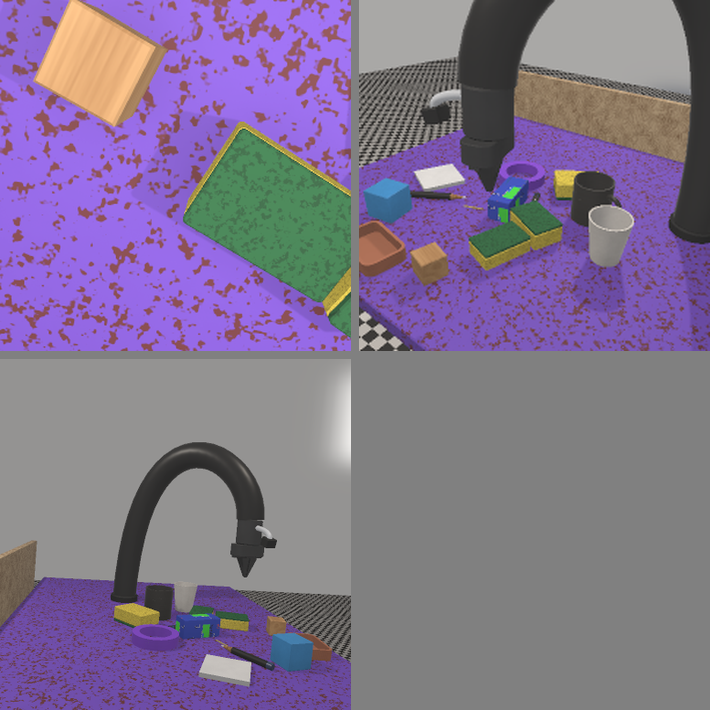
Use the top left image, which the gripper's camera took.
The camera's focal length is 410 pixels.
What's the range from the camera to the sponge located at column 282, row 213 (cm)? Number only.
21.1
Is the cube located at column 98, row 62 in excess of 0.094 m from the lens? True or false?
true
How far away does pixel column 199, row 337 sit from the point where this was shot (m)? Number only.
0.275
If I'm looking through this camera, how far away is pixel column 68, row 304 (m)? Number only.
0.279
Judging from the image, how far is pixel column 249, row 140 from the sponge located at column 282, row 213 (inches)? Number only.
1.7
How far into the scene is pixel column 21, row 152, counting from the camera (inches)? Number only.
10.0
